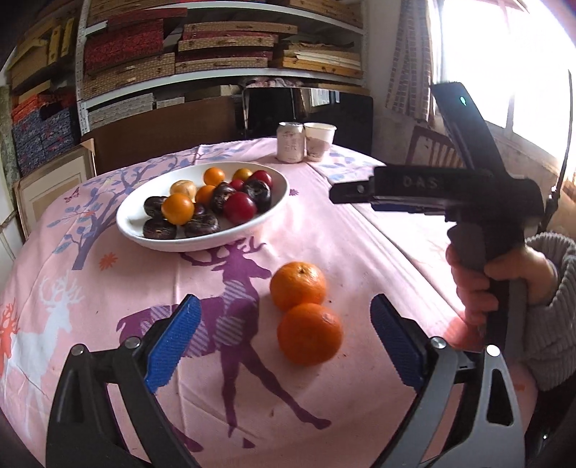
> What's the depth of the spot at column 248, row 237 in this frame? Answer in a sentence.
Relative to the camera, the spot at column 248, row 237 sits at a depth of 26.5 cm.
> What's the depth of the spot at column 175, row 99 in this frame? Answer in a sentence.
Relative to the camera, the spot at column 175, row 99 sits at a depth of 93.6 cm.
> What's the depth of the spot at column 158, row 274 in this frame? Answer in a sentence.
Relative to the camera, the spot at column 158, row 274 sits at a depth of 21.1 cm.
